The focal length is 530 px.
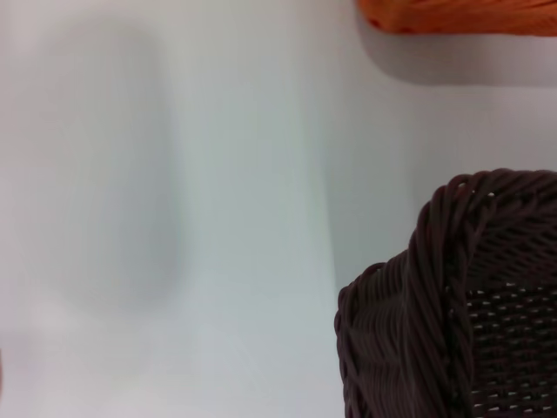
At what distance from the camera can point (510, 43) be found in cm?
35.3

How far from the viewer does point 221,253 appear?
12.57 inches

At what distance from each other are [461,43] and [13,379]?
1.121ft

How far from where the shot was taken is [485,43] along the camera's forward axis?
351 mm

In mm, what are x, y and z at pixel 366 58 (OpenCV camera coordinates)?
(53, -97, 340)

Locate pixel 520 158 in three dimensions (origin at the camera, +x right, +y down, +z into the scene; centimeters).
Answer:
(15.4, -3.4, 34.8)

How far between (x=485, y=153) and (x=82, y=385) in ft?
0.934

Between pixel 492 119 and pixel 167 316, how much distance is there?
0.241 meters

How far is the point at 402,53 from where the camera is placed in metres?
0.343

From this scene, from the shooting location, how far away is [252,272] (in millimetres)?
320

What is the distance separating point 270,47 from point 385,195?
4.65 inches

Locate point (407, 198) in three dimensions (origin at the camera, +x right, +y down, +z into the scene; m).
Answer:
(0.079, -0.008, 0.337)

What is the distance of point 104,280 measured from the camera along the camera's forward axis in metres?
0.311

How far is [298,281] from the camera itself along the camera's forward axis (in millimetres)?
323

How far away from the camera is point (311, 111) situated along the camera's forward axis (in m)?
0.333

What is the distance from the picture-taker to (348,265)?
0.328 meters

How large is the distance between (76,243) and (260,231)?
0.108 metres

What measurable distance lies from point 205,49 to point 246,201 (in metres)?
0.098
